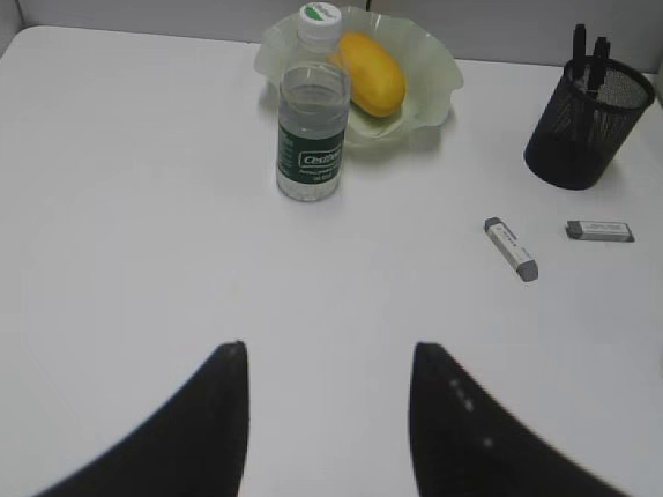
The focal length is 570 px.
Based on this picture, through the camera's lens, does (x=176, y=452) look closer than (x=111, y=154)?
Yes

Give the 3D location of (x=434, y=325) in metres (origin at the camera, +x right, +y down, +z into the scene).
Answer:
(0.081, 0.060, 0.450)

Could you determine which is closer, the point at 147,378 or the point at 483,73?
the point at 147,378

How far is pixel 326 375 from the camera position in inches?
16.23

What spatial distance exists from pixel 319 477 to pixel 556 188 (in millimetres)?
368

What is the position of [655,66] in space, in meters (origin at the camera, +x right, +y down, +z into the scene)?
(0.401, -0.226, 0.713)

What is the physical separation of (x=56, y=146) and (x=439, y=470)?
0.529 metres

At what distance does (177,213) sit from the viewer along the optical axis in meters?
0.493

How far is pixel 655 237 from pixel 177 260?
0.435 m

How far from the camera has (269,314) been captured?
0.438m

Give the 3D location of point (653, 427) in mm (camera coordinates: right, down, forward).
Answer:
(229, 127, 418)

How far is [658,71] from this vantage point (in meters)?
0.719

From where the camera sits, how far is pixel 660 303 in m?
0.492

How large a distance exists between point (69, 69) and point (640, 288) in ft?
1.968

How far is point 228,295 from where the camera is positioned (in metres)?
0.445

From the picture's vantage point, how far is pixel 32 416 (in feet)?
1.213

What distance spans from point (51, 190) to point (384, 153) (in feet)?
1.027

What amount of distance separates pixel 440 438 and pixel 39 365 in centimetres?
37.0

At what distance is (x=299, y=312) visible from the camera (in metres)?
0.443

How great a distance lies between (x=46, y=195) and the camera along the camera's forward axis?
488 mm

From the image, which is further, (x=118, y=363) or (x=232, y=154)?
(x=232, y=154)

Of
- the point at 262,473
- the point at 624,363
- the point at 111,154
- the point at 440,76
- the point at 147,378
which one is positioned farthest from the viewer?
the point at 440,76

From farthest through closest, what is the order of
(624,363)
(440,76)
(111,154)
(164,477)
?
(440,76) > (111,154) > (624,363) > (164,477)
